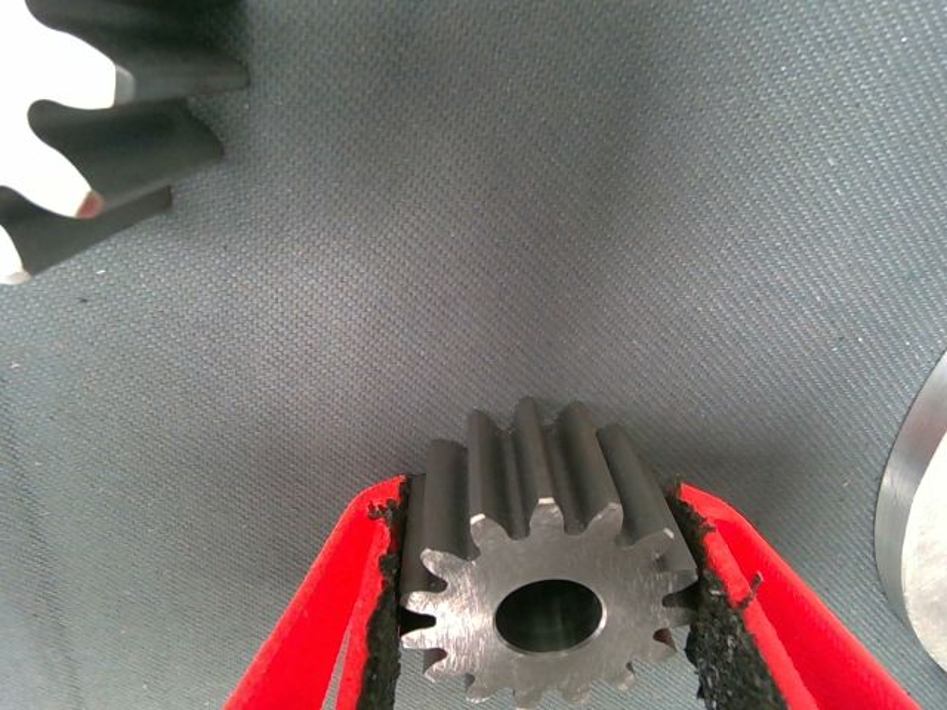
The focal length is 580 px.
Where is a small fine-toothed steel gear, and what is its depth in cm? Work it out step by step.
Pixel: (548, 565)
Edges: (405, 542), (694, 569)
Apparent size = sqrt((694 - 405)^2 + (569 - 542)^2) = 290 px
Actual size ≈ 3.9 cm
Depth = focal length * actual size / apparent size = 580 * 3.9 / 290 = 7.8 cm
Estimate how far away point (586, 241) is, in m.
0.083
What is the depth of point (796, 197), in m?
0.081
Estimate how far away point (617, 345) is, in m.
0.091
